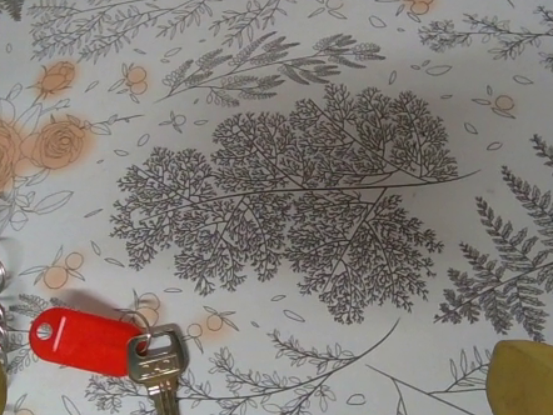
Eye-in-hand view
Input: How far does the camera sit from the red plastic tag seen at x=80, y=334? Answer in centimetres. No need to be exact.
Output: 20
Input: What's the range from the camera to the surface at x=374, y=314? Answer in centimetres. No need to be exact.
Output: 20
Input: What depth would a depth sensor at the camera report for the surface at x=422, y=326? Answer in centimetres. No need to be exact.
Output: 20
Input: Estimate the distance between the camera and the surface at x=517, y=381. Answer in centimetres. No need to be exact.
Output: 9
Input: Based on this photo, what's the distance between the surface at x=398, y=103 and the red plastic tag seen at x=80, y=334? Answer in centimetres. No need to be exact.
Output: 17
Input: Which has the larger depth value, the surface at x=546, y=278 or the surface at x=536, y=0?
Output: surface at x=536, y=0
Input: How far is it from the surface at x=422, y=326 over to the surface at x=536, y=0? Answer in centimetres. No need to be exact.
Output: 16
